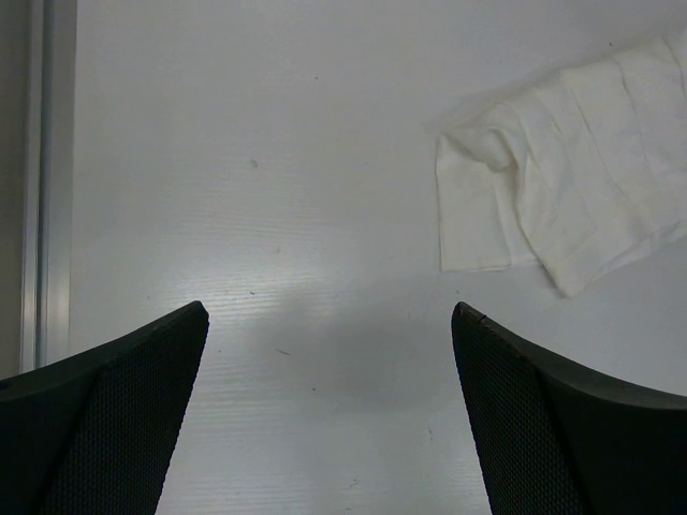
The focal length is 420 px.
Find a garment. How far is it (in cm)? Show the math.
Location: (564, 179)
Endpoints: (561, 72), (561, 290)
Span in the image = 290 − 72 = 218 px
Real span ≈ 22.0 cm
Depth = focal length × real span ÷ span in the image = 420 × 22.0 ÷ 218 = 42.4 cm
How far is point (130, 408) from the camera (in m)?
0.10
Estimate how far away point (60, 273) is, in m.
0.35
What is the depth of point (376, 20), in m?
0.41
